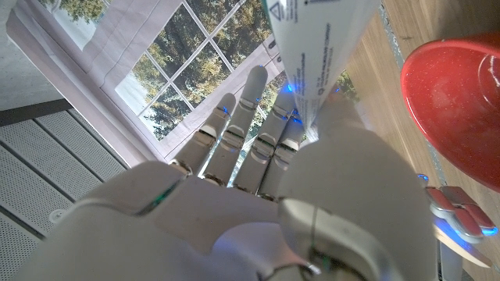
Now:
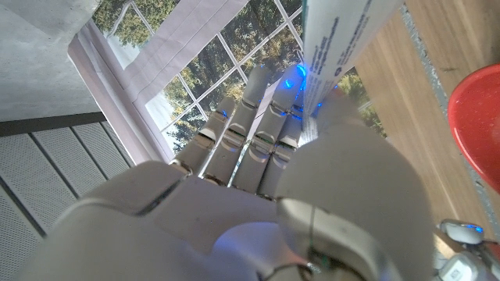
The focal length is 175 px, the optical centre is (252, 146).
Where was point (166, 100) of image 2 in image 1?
[138, 82]
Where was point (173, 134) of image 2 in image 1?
[152, 117]
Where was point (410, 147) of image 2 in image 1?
[378, 109]
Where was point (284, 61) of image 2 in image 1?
[258, 29]
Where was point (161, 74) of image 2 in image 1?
[126, 53]
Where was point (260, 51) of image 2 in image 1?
[232, 19]
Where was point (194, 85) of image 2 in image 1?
[166, 63]
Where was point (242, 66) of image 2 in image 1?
[214, 38]
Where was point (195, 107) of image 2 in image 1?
[170, 87]
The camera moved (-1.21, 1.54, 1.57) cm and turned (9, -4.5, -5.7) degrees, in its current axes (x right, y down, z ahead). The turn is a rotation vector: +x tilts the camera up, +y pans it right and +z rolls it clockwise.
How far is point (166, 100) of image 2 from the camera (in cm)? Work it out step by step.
Match in image 1: (138, 82)
Lens distortion: small, but non-square pixels can throw off triangulation
Estimated depth ≈ 67.2 cm
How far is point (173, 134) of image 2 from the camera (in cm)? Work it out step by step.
Match in image 1: (152, 117)
Lens distortion: small
Corrected for the turn = (152, 117) rotated by (-9, 4.5, 5.7) degrees = (173, 137)
Disparity in y = 137 - 134 = 3 px, too small to triangulate
Estimated depth ≈ 69.4 cm
